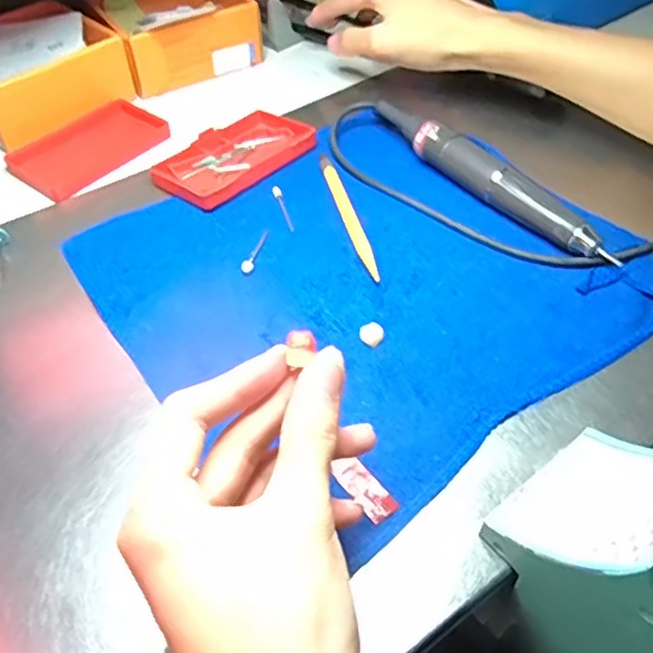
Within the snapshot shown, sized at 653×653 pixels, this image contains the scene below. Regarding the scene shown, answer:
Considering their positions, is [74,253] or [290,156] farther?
[290,156]

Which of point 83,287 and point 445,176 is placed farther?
point 445,176

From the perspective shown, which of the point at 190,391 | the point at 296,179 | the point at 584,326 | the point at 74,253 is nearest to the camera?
the point at 190,391

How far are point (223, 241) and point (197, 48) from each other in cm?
22.9

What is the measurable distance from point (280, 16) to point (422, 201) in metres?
0.280

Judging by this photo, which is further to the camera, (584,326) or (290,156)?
(290,156)

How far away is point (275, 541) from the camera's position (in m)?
0.205

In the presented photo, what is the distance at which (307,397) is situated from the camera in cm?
23.7

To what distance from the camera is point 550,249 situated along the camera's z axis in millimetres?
402

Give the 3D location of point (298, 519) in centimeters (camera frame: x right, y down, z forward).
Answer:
(-0.9, 6.2, 20.9)

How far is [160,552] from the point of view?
8.18 inches

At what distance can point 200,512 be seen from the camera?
217mm

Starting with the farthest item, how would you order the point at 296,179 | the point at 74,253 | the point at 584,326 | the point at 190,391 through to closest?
the point at 296,179 → the point at 74,253 → the point at 584,326 → the point at 190,391

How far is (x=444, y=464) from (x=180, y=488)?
134mm

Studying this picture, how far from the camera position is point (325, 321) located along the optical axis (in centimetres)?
36.5

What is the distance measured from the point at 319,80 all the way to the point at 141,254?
10.49 inches

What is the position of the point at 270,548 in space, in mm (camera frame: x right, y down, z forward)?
(-18, 70, 204)

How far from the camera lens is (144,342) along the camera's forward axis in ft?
1.177

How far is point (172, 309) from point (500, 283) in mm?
192

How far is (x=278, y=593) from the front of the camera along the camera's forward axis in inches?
7.66

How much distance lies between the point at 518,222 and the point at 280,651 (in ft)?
1.026

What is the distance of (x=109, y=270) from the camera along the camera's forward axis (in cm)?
39.8

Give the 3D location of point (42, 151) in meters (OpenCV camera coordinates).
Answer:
(-0.214, -0.132, 0.489)
